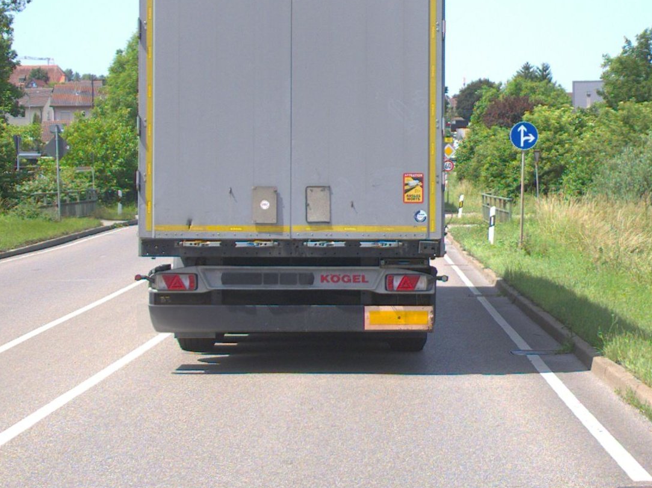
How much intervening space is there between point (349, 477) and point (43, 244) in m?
38.5

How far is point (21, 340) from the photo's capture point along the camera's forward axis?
21802 mm

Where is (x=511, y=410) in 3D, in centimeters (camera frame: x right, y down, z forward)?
(133, 120, 1484)

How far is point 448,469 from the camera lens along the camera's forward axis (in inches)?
458

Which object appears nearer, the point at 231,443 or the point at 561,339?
the point at 231,443

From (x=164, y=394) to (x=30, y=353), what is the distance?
4282mm

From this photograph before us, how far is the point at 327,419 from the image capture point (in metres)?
14.2

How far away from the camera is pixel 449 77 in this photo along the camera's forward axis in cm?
1658

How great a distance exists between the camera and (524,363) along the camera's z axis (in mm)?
19165

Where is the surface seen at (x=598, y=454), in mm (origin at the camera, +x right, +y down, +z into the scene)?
(1614, 1243, 12196)

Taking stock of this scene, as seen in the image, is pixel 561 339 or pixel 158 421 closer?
pixel 158 421

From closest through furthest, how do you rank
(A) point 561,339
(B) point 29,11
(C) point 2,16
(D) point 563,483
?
(D) point 563,483
(A) point 561,339
(C) point 2,16
(B) point 29,11

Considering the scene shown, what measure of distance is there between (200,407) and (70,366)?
3565mm

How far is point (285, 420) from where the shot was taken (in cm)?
1414

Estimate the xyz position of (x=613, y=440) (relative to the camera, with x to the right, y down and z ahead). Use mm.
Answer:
(1823, 1236, 13025)

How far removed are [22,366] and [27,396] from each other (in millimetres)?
2784

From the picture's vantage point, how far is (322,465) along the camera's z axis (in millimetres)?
11758

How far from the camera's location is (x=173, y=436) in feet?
43.6

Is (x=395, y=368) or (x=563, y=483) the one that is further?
(x=395, y=368)

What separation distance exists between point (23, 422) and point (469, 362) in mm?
6126

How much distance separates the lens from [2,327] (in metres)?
23.6

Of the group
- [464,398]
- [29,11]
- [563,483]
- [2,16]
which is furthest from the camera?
[29,11]

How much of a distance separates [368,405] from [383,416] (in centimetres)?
73
